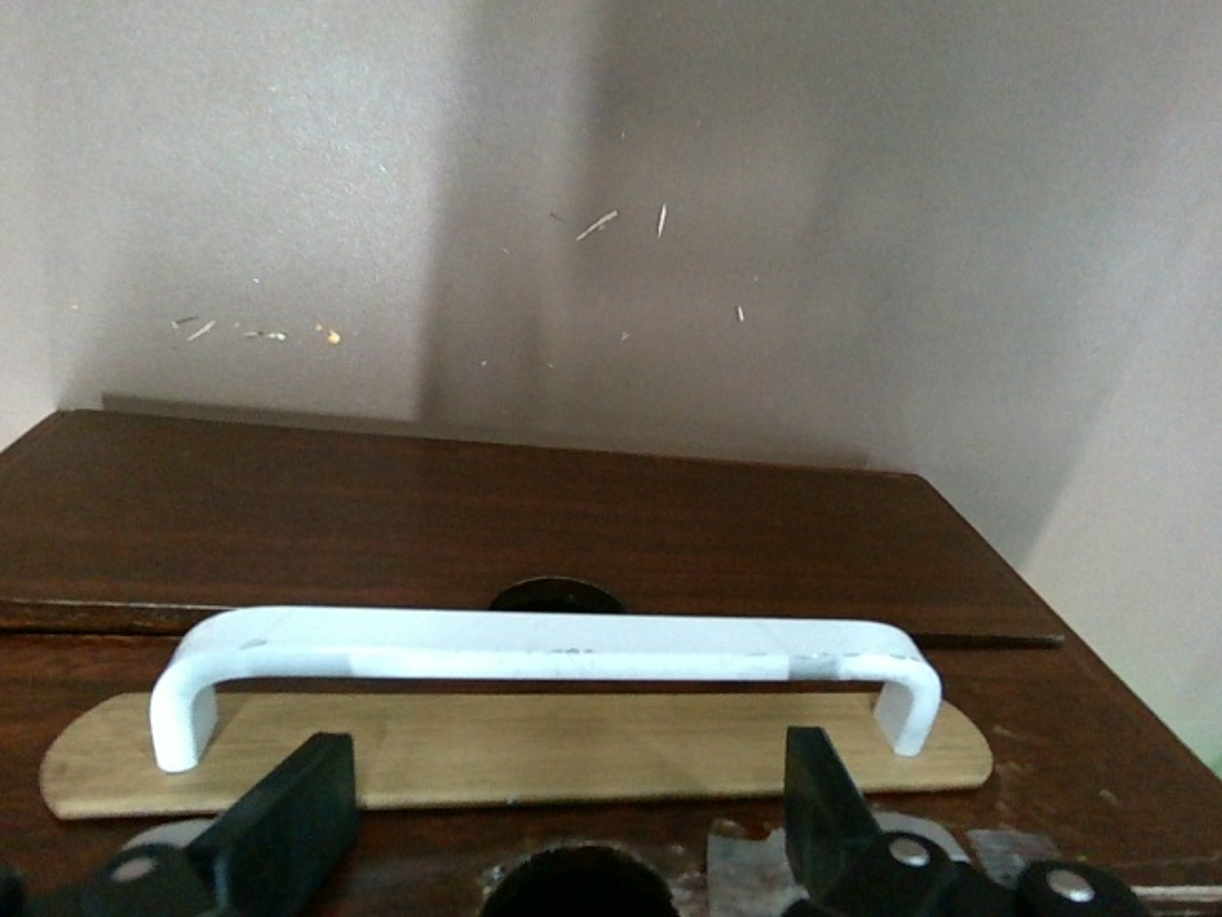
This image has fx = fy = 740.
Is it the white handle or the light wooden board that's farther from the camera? The light wooden board
